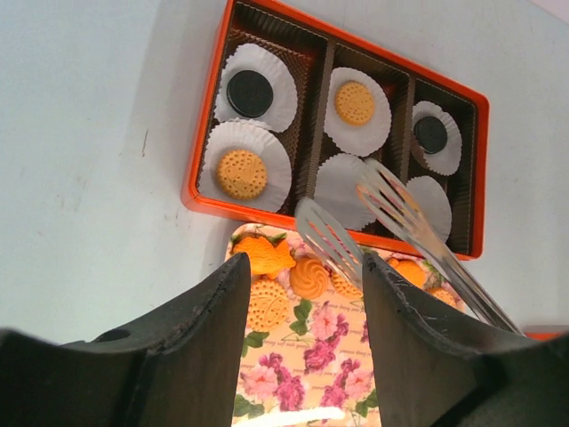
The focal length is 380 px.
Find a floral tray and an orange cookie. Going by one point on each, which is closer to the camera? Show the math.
Floral tray: at (306, 365), depth ≈ 37.6 cm
Orange cookie: at (353, 101), depth ≈ 42.3 cm
Compare the depths: 37.6 < 42.3
Closer to the camera: floral tray
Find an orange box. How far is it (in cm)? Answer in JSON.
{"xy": [316, 48], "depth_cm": 39.5}
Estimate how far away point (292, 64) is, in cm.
40.3
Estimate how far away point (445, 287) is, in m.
0.466
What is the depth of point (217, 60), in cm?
32.2
